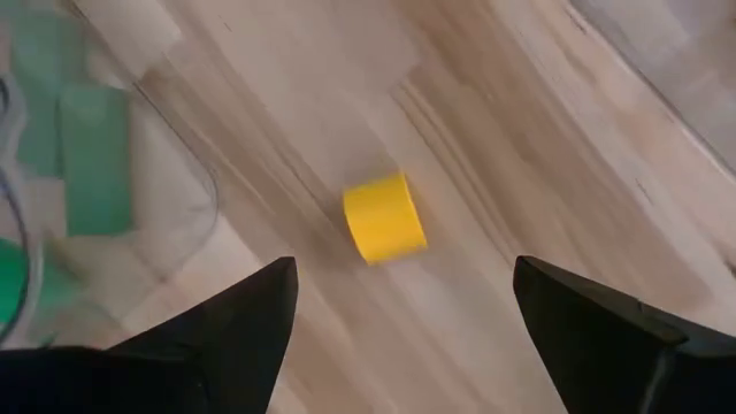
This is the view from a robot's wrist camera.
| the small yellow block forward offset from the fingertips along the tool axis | 6 cm |
